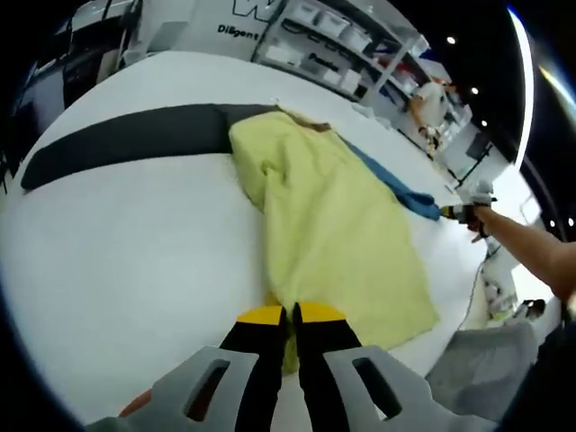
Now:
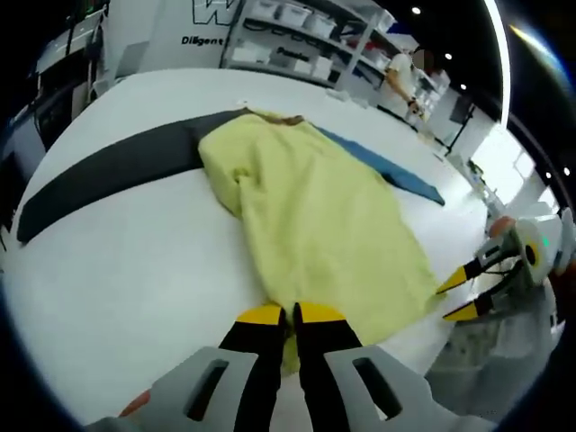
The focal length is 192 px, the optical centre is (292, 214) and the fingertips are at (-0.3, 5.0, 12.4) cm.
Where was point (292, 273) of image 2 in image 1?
[300, 273]
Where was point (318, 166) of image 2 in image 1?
[340, 176]
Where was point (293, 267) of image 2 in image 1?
[302, 269]
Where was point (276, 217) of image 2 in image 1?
[296, 216]
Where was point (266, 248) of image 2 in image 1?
[281, 245]
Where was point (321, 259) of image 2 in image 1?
[330, 265]
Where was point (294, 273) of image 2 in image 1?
[302, 274]
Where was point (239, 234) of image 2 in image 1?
[258, 227]
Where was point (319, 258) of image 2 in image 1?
[329, 264]
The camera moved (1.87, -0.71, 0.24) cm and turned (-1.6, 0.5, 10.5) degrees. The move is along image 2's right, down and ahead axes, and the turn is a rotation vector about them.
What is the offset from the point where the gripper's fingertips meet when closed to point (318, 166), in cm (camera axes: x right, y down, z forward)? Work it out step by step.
Same point in image 1: (340, 176)
Lens distortion: too large to triangulate
Depth: about 26.3 cm
Right of the camera: about 3.7 cm
Down from the camera: about -6.8 cm
Offset = (right, down, depth) - fingertips = (3.7, -6.8, 26.3) - (-0.3, 5.0, 12.4) = (4.0, -11.8, 13.9) cm
Between the fingers? no
